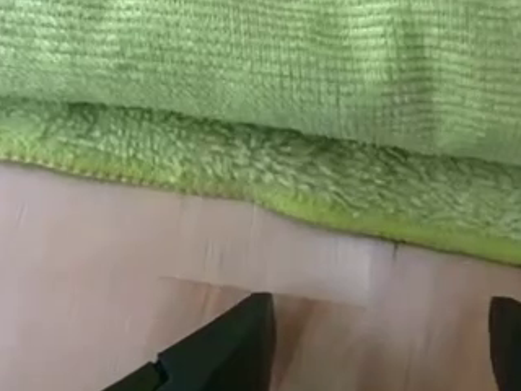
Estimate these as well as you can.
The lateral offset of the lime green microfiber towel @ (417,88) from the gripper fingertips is 0.5 cm right.
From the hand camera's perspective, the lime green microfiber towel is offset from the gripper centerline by 4.6 cm up.
